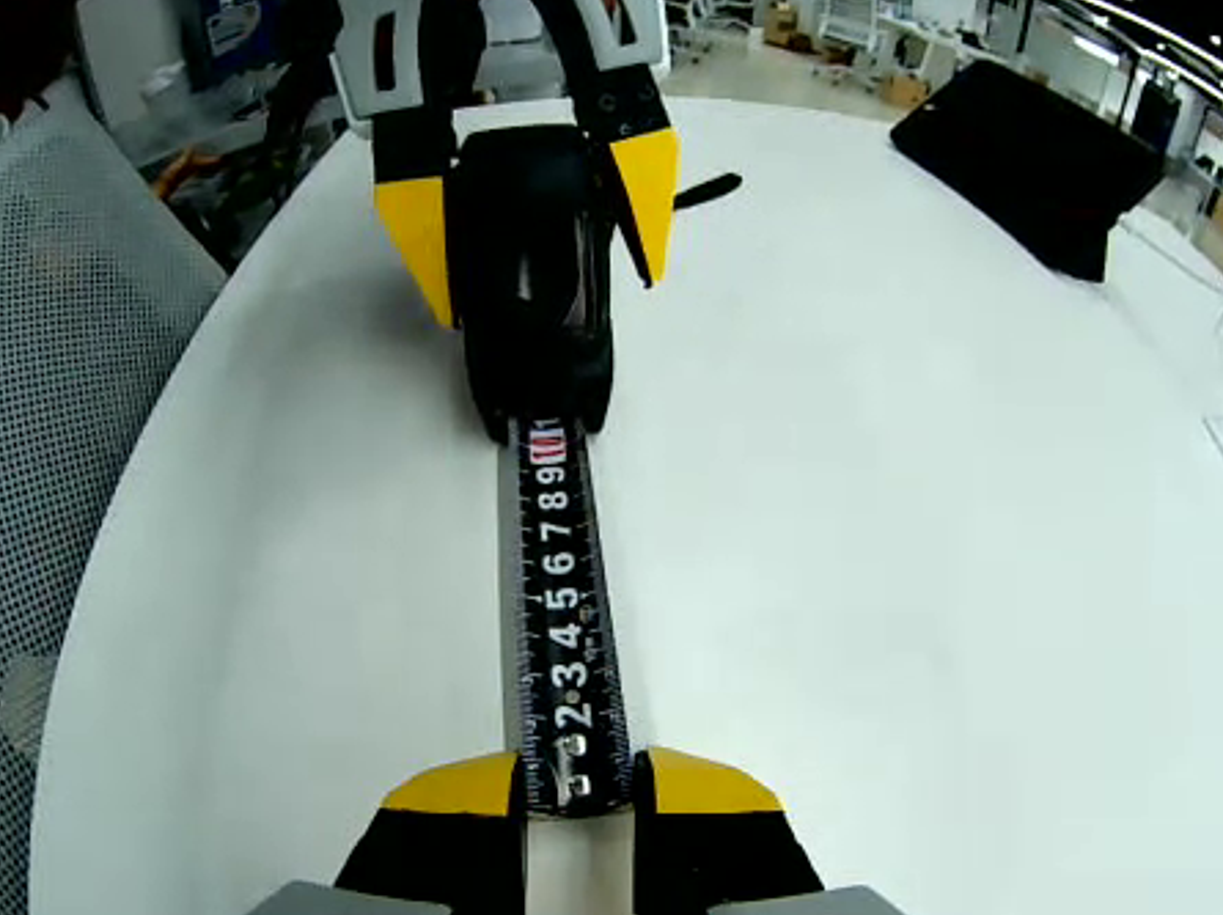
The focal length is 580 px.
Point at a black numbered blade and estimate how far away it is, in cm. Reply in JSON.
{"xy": [573, 743], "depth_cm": 11.5}
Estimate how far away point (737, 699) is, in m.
0.134
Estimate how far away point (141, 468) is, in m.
0.186
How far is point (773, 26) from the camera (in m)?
3.465
